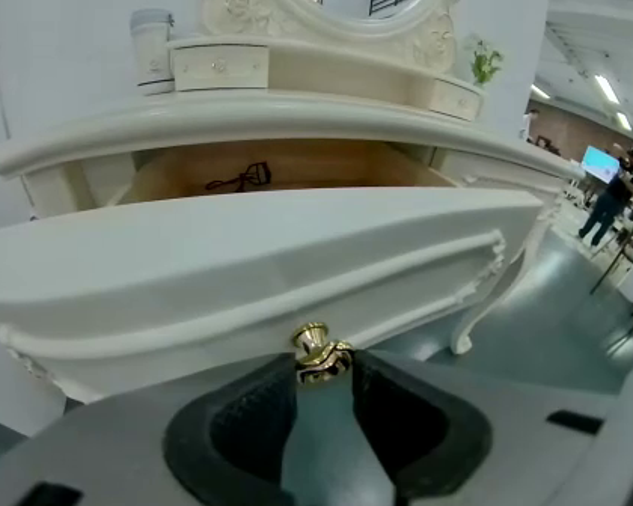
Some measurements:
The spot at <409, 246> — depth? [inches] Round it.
4 inches.
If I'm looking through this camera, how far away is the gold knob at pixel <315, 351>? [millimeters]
105 millimeters.
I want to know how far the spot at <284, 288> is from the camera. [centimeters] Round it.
10 centimeters.
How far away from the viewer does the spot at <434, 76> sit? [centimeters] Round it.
40 centimeters.
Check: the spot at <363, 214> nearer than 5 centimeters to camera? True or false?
False.
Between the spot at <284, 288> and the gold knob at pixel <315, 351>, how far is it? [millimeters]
37 millimeters.
